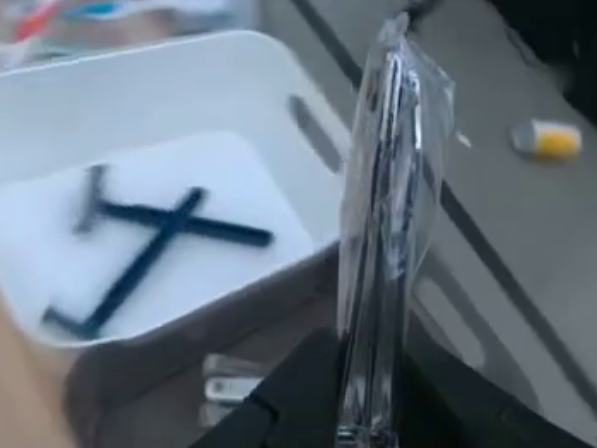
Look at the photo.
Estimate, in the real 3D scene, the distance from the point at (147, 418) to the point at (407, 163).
Somewhere around 24.1 cm.
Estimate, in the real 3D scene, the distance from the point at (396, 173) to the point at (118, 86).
Somewhere around 25.4 cm.
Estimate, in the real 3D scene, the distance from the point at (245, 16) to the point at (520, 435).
Somewhere around 32.4 cm.
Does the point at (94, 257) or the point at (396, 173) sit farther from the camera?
The point at (94, 257) sits farther back.
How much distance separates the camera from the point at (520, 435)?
6.2 cm from the camera.
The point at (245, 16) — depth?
I'd say 34.4 cm.
